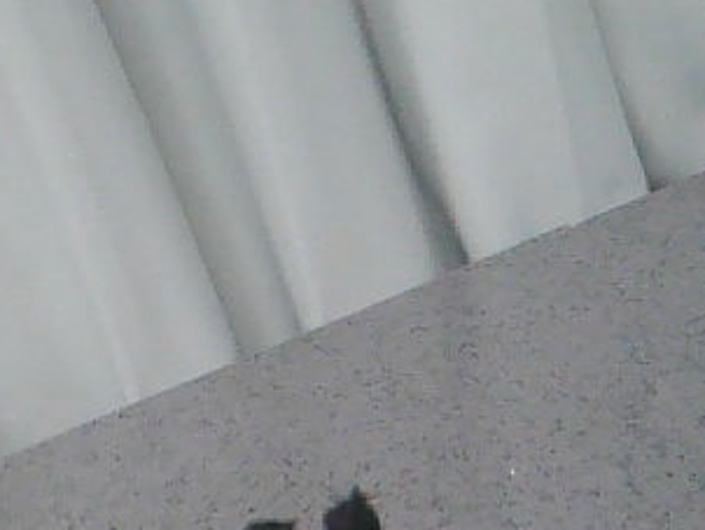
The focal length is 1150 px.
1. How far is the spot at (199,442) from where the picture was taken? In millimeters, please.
592 millimeters
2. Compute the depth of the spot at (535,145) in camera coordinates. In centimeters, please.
69.3 centimeters
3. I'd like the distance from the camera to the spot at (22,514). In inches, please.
22.4 inches
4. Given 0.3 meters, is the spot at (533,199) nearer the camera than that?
no
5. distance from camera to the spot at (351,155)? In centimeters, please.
65.3 centimeters
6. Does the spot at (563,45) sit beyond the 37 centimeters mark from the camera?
yes
